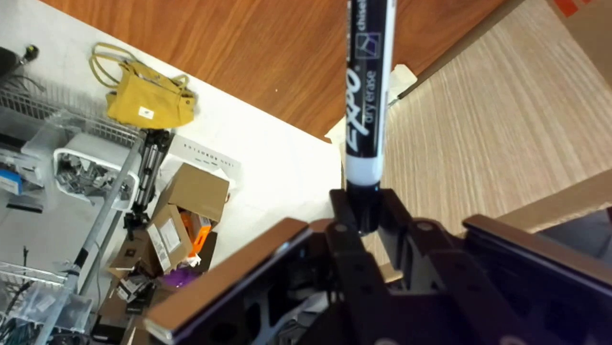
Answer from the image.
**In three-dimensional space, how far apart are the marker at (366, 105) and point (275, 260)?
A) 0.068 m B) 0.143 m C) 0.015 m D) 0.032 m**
A)

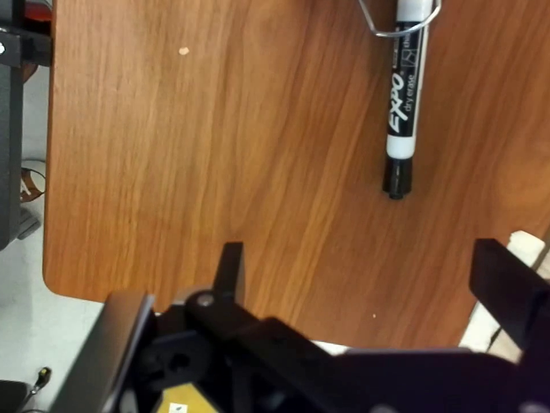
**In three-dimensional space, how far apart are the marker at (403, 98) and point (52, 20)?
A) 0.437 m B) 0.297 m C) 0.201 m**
C)

